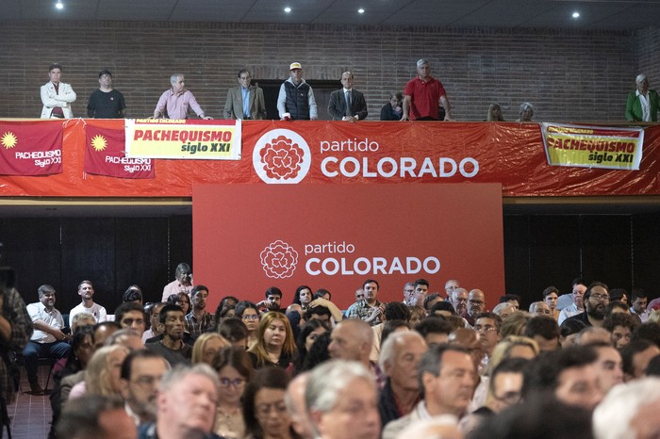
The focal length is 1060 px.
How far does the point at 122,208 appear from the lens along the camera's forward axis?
18.3 meters

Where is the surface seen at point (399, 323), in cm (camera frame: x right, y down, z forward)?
(53, 80, 811)

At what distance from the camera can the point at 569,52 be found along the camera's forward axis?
23.4 m

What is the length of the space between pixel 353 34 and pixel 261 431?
17.8 metres

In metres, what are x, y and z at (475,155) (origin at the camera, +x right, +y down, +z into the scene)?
(2.36, -1.03, 17.17)

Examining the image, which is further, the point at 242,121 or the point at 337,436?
the point at 242,121

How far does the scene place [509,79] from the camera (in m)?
23.1

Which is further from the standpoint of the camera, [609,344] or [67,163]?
[67,163]

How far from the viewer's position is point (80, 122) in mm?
16047

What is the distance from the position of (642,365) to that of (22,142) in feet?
38.2

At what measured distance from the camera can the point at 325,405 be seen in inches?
157

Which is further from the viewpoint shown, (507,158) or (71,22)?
(71,22)

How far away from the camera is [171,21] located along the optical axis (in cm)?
2184

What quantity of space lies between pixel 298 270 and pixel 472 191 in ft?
10.1

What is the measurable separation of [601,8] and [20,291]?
42.1 feet

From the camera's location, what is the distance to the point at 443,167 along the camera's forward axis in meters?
17.0

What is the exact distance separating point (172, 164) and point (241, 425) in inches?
411

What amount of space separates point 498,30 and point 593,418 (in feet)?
69.5

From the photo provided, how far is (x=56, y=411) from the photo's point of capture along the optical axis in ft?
23.7

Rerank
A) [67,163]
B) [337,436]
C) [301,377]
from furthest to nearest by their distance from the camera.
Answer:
[67,163], [301,377], [337,436]

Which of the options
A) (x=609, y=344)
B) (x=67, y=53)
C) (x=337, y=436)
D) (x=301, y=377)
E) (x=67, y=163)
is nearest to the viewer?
(x=337, y=436)

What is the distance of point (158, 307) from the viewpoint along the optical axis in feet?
34.7

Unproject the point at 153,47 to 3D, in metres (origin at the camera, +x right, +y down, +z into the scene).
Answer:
(-3.62, -3.52, 21.73)
